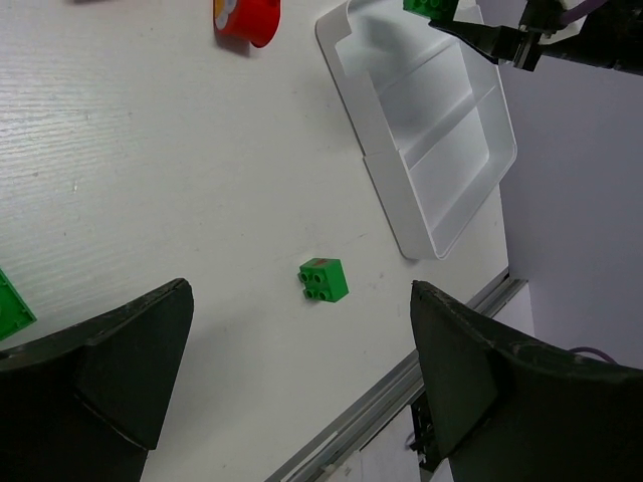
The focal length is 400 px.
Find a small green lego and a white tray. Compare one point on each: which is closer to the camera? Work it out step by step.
Small green lego: at (323, 278), depth ≈ 32.0 cm
White tray: at (425, 102), depth ≈ 46.7 cm
Depths: 32.0 < 46.7
Answer: small green lego
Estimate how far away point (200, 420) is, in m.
0.278
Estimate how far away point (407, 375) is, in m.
0.454
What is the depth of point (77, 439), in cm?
7.9
